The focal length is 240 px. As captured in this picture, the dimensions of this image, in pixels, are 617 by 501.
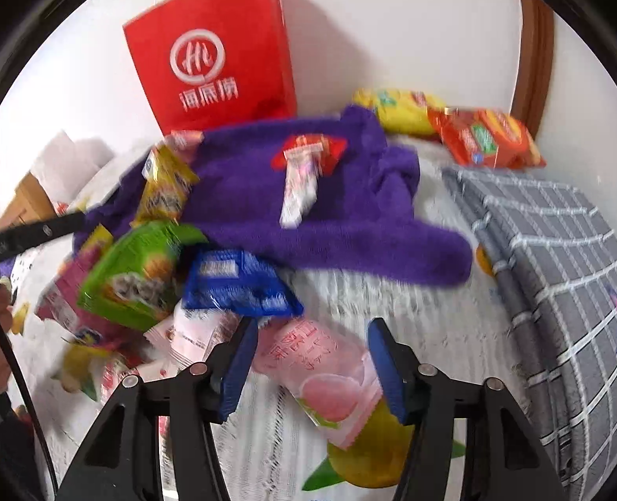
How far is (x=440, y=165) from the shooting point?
242mm

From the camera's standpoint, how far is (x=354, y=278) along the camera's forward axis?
15.5cm

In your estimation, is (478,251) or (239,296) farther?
(478,251)

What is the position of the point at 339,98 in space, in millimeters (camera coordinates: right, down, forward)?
(55, -283, 383)

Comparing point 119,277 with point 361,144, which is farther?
point 361,144

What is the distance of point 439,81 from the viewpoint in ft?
1.06

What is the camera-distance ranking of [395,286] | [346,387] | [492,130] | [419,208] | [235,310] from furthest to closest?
[492,130] → [419,208] → [395,286] → [235,310] → [346,387]

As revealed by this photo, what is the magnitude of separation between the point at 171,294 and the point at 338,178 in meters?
0.18

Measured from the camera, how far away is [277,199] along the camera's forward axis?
214 millimetres

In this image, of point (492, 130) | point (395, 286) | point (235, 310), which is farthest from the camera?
point (492, 130)

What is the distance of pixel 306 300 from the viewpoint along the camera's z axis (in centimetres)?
14.9

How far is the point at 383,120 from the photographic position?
0.937 ft

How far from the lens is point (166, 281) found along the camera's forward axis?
0.12m

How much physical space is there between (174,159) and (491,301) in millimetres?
304

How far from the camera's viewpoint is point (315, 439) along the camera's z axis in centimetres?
9.3

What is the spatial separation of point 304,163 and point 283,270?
8.9cm

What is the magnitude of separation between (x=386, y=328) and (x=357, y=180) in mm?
158

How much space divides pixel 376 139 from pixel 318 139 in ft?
0.20

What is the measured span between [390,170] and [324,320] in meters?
0.12

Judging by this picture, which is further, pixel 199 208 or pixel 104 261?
pixel 199 208

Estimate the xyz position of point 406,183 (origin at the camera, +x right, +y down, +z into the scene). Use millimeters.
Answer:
(74, -52, 169)

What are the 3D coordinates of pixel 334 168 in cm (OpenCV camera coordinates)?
(2.6, -8.4, 23.5)

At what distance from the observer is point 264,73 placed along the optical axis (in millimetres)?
259
